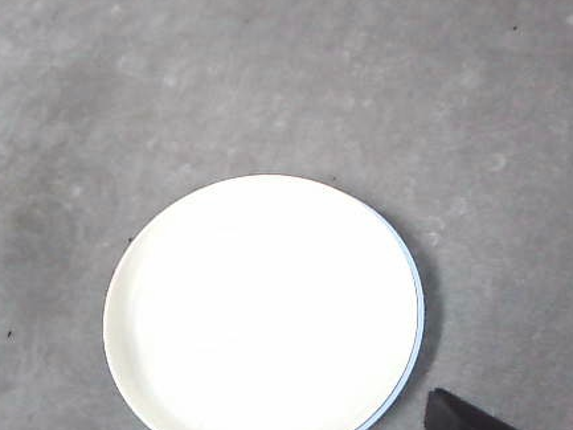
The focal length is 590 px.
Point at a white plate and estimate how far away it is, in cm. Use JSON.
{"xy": [262, 320], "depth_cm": 40.9}
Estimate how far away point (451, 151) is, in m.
0.429
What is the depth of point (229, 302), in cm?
42.0
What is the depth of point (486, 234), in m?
0.393
